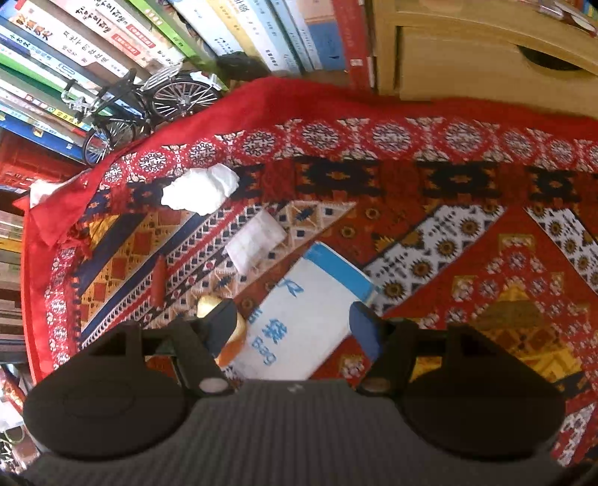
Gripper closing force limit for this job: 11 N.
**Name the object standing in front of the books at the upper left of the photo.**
It is a small black model bicycle.

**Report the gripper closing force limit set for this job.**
The gripper closing force limit is 11 N.

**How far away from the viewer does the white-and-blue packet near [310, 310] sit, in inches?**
7.3

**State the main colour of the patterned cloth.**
Mostly red

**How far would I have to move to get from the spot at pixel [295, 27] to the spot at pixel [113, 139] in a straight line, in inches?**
8.1

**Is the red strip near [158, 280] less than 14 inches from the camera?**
Yes.

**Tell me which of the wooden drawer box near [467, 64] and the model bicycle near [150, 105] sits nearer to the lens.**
wooden drawer box

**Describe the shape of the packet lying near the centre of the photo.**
It is a flat rectangle.

